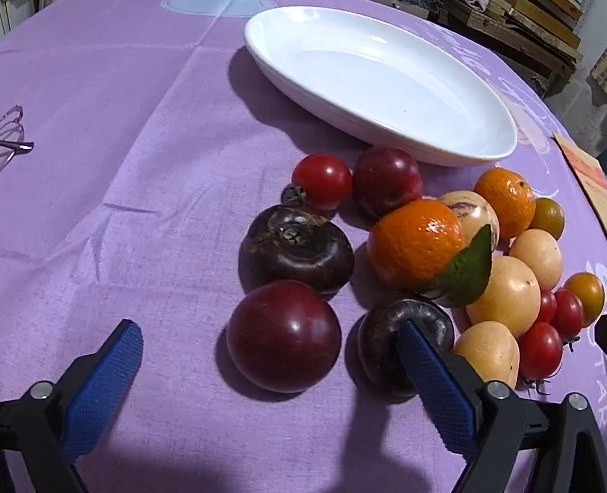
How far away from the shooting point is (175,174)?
0.17 meters

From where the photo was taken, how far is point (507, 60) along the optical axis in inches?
44.05

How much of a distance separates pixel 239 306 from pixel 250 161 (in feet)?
0.34

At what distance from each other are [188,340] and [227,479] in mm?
59

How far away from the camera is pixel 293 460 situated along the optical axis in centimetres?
10.6

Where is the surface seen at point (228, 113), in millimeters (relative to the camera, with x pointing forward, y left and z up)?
(204, 50, 90)

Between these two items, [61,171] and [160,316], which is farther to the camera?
[61,171]

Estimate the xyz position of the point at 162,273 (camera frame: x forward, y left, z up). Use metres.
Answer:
(0.134, 0.062, -0.012)

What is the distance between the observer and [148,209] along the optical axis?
0.491 feet

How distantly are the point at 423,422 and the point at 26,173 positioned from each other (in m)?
0.25

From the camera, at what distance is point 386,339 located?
12.2cm

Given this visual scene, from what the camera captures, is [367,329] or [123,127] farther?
[123,127]

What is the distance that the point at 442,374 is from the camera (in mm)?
84

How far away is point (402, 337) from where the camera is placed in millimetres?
116

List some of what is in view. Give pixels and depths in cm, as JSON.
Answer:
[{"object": "table", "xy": [110, 81], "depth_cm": 20.2}, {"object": "dark red plum", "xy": [284, 336], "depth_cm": 9.8}]

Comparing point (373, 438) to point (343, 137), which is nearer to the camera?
point (373, 438)

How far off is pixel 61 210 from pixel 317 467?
171 millimetres

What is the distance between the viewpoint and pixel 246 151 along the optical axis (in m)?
0.19
